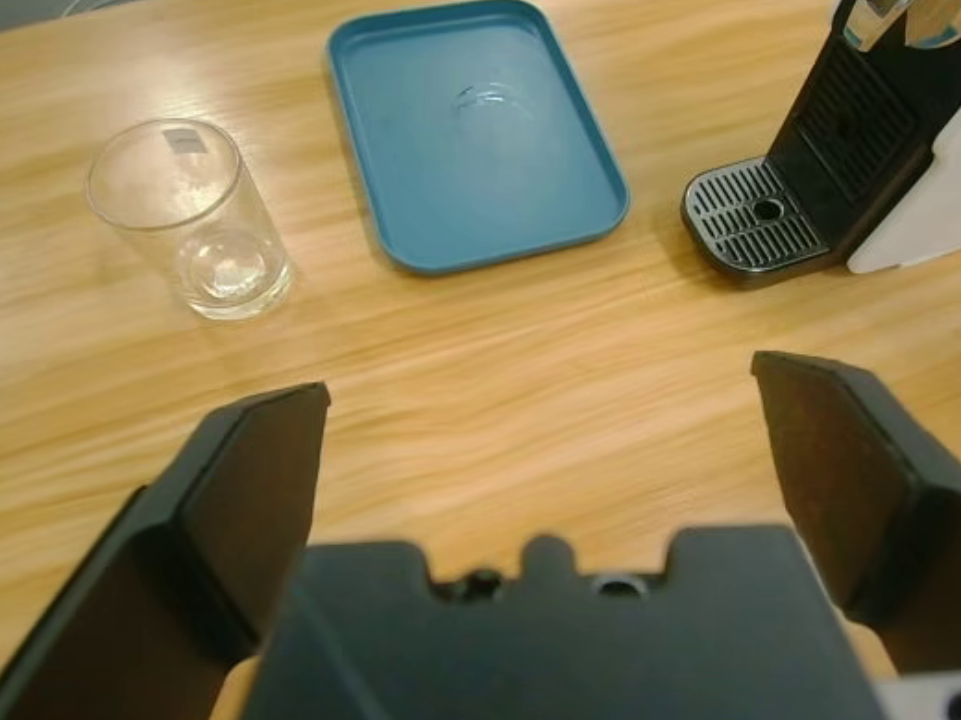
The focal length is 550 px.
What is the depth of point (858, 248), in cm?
34.5
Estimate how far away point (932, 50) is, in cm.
24.2
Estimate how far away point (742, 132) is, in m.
0.411
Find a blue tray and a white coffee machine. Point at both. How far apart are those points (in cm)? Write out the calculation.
Blue tray: at (488, 167), depth: about 38.0 cm
White coffee machine: at (948, 117), depth: about 24.9 cm
Gap across the image: about 22.5 cm
Depth gap = 38.0 - 24.9 = 13.1 cm
Straight-line distance = sqrt(gap across the image^2 + depth gap^2) = sqrt(22.5^2 + 13.1^2) = 26.0 cm
